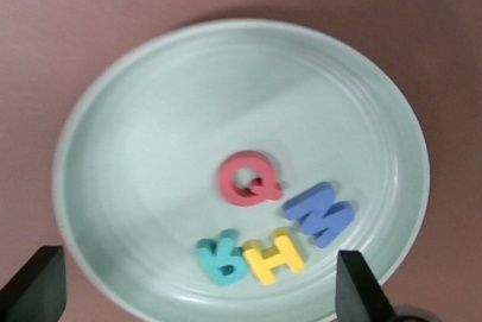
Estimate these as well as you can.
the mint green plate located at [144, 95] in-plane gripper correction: left 37 mm, then up 56 mm
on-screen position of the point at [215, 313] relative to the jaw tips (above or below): below
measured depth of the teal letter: 281 mm
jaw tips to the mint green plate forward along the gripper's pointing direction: 89 mm
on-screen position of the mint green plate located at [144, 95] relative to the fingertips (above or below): above
